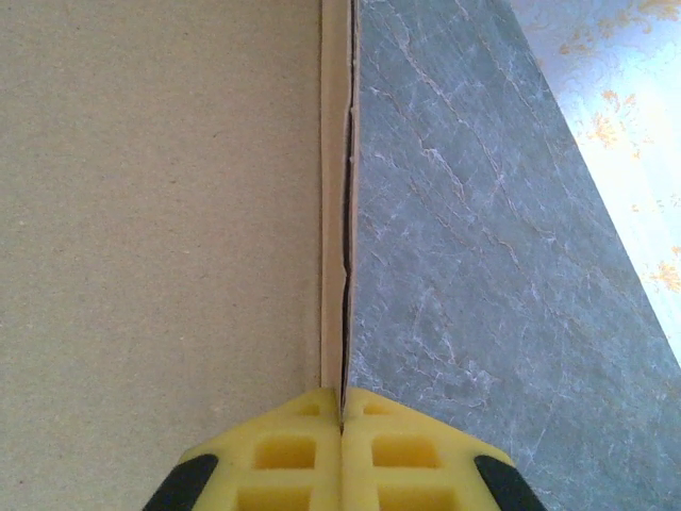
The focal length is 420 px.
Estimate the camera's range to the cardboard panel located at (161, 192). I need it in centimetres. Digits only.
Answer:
15.8
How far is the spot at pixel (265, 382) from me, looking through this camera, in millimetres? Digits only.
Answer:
164
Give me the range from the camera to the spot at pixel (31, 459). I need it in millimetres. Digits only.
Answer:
134
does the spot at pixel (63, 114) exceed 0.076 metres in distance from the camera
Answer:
Yes
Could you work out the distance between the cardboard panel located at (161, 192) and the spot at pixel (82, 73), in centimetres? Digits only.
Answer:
5.2
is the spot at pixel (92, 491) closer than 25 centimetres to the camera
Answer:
Yes
